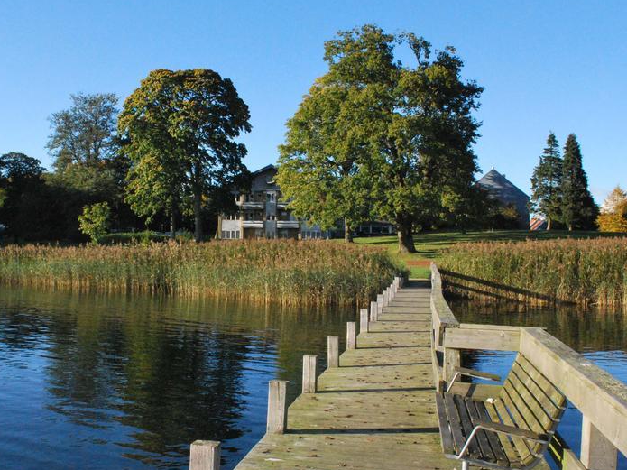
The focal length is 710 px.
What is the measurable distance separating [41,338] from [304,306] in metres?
10.5

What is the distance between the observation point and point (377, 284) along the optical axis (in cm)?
2736

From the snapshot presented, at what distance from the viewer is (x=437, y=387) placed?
9.22 metres

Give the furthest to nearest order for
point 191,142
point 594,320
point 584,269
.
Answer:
point 191,142 > point 584,269 > point 594,320

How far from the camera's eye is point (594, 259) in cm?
3030

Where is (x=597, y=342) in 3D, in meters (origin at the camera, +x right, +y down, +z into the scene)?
(7.83, 2.96, 20.22)

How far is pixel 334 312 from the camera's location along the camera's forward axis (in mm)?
24997

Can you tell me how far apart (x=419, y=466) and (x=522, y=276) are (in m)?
25.5

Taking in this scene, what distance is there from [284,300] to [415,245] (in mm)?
25308

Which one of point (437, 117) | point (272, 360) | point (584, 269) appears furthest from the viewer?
point (437, 117)

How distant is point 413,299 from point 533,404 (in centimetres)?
1888

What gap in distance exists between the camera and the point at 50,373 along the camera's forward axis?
1411 cm

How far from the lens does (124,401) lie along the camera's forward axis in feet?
39.0

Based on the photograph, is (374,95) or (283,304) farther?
(374,95)

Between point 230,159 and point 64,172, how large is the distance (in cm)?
2691

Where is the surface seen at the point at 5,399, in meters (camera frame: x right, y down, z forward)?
(-5.28, 2.82, 11.90)

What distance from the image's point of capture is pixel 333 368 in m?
12.0

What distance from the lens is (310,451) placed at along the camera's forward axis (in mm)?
7039

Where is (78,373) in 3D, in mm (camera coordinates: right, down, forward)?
(-4773, 2800, 14136)

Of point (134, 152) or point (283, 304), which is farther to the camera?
point (134, 152)

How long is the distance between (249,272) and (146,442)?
1831 centimetres

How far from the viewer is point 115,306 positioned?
85.0ft

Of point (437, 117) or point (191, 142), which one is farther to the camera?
point (191, 142)
